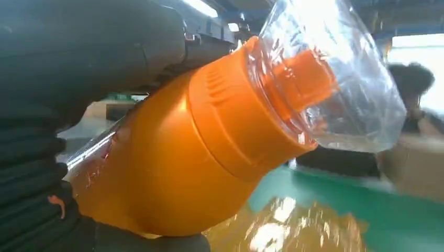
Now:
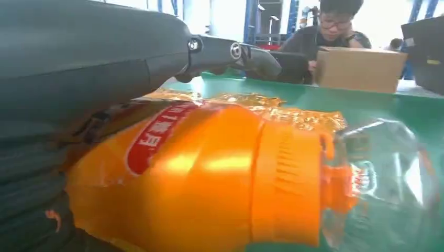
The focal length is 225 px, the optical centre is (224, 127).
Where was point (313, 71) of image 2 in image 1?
[381, 164]
